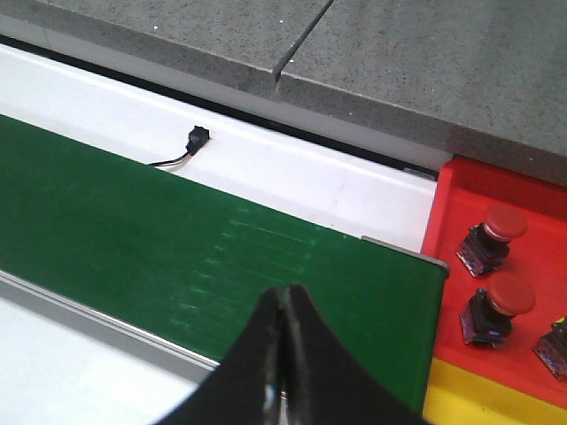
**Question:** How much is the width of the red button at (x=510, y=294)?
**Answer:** 3.6 cm

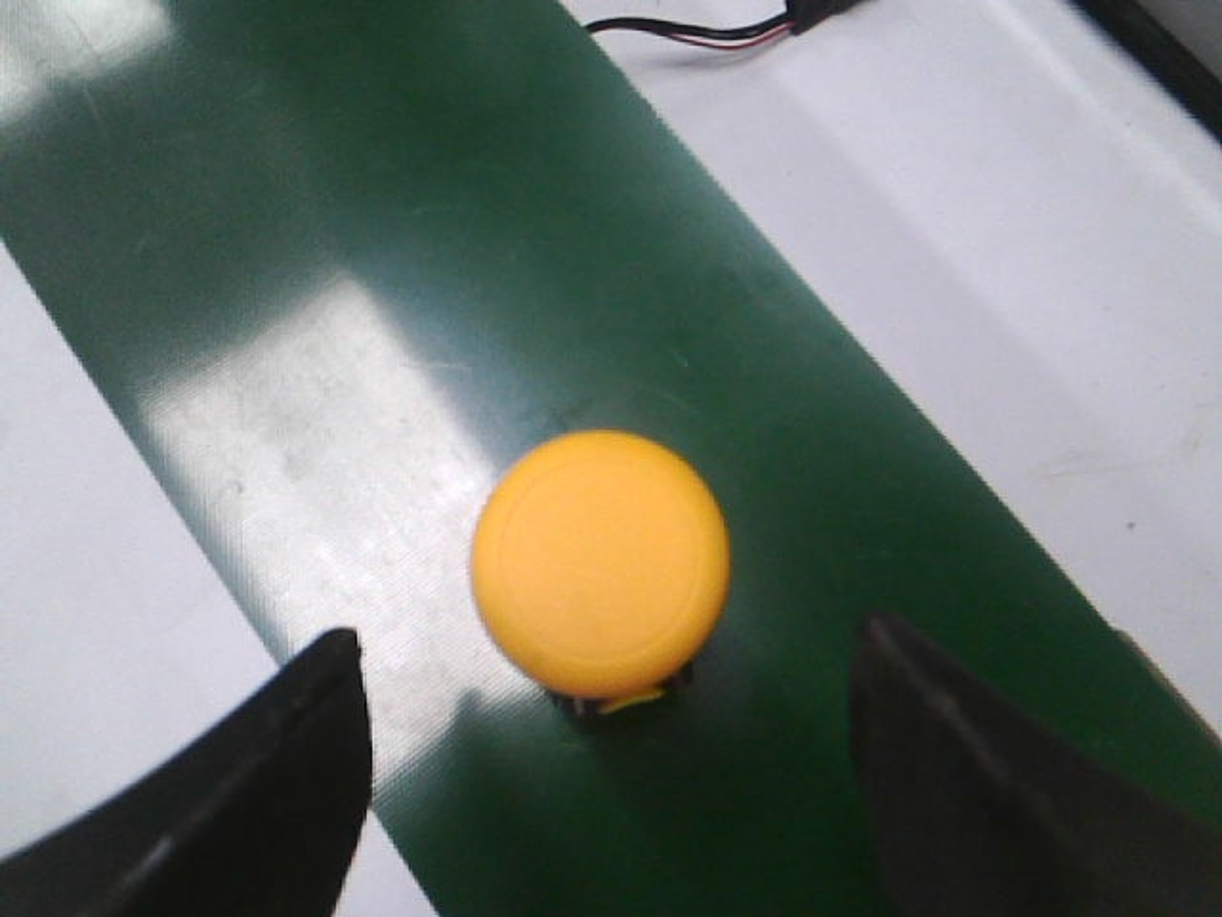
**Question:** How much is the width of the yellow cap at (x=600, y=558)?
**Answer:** 4.1 cm

